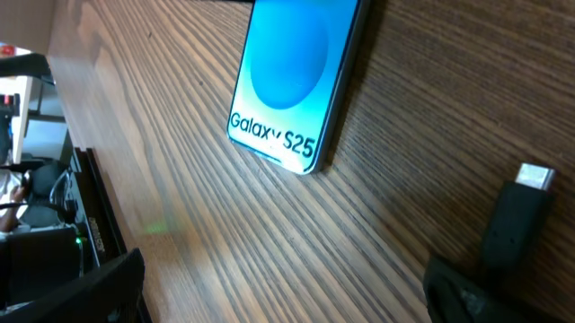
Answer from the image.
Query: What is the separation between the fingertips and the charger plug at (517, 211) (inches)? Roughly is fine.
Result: 3
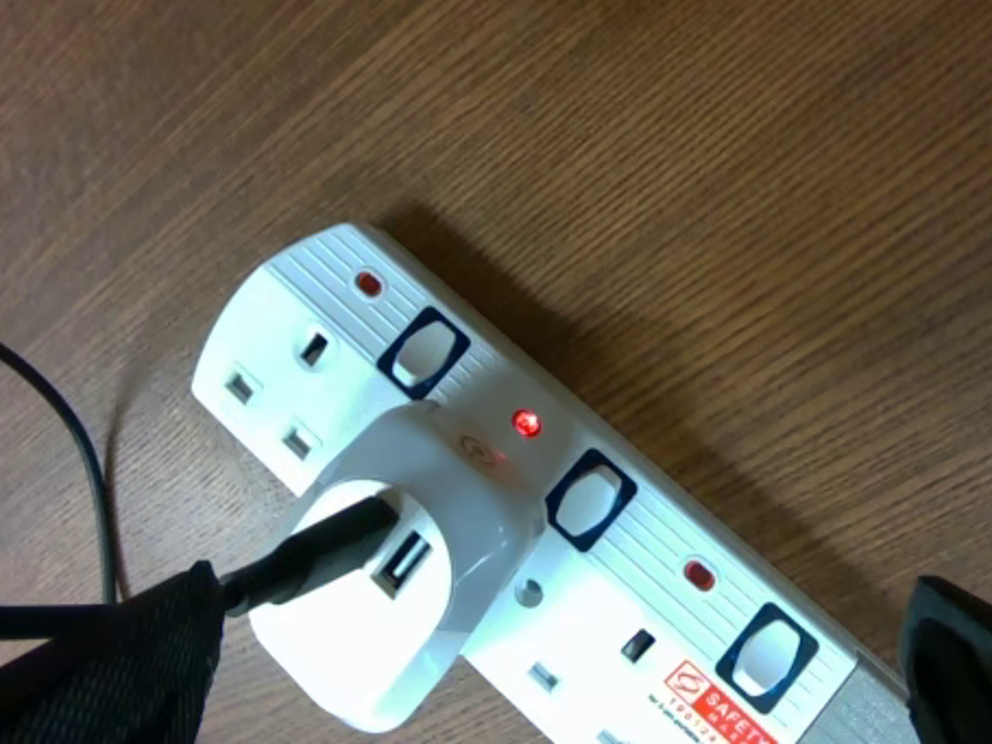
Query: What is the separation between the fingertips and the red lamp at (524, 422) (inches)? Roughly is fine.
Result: 3
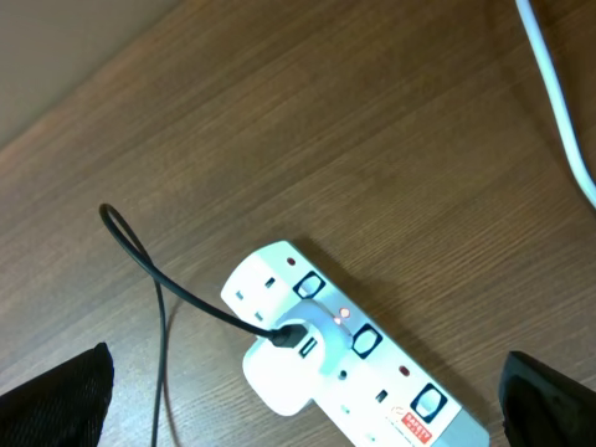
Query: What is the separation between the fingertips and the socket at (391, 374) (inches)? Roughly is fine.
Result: 7
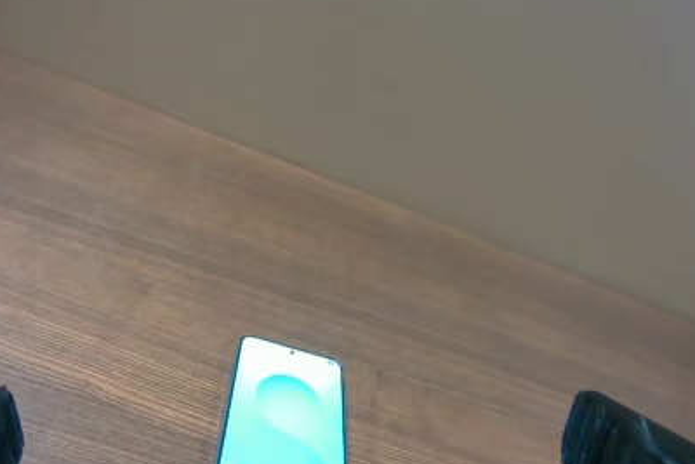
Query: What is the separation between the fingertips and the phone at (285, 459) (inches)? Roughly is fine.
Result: 9
